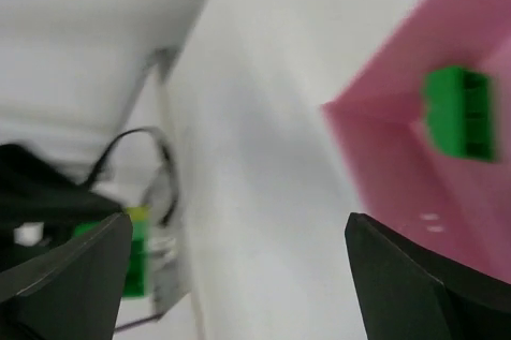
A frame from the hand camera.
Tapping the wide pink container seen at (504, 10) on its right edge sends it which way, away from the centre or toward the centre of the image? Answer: toward the centre
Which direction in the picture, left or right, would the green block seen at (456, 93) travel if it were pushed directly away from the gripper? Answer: right
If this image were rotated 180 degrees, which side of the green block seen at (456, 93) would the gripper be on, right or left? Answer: right
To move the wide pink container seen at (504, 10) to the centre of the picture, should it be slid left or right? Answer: left
